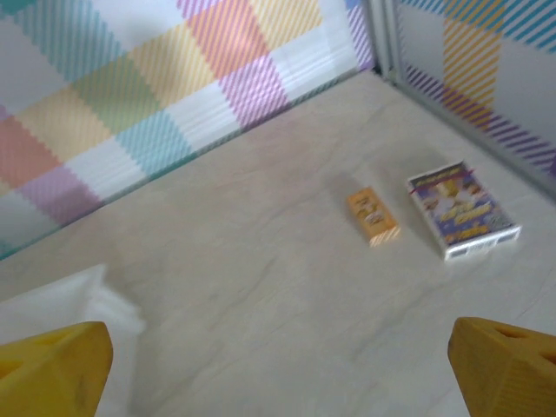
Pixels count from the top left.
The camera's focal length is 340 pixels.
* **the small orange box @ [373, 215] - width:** 3.2 centimetres
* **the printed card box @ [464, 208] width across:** 6.0 centimetres
